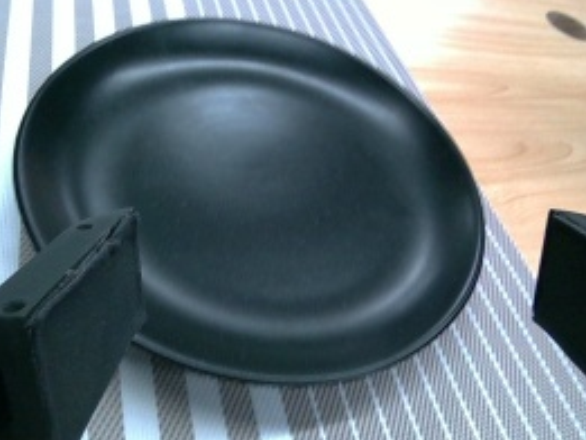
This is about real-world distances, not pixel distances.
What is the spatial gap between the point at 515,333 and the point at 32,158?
0.743ft

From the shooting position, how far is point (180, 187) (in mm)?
229

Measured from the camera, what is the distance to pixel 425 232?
0.24m

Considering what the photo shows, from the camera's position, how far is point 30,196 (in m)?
0.18

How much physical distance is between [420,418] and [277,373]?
70 mm

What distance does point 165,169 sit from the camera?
0.759 ft

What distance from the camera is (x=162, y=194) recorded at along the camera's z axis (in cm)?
22.3

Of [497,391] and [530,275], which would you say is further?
[530,275]

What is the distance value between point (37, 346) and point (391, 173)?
222mm

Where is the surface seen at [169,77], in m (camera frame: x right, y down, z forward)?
(-0.066, -0.076, 0.259)

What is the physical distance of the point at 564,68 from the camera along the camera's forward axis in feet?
1.36

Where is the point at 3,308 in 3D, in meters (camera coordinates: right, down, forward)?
(-0.037, 0.011, 0.063)

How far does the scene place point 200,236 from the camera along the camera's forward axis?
216mm

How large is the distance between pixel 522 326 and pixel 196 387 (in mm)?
157

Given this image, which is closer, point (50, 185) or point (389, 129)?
point (50, 185)

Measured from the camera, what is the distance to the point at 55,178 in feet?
0.65

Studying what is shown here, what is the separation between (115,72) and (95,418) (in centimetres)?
16.1

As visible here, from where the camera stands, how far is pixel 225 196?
23.3 centimetres

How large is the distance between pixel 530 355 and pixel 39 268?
8.72 inches

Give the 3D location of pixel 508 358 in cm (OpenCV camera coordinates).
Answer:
(9.9, 6.3, 22.3)

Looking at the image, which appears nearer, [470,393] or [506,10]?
[470,393]

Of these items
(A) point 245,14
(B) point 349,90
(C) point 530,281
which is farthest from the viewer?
(A) point 245,14

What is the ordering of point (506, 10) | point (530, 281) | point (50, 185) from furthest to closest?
point (506, 10) → point (530, 281) → point (50, 185)
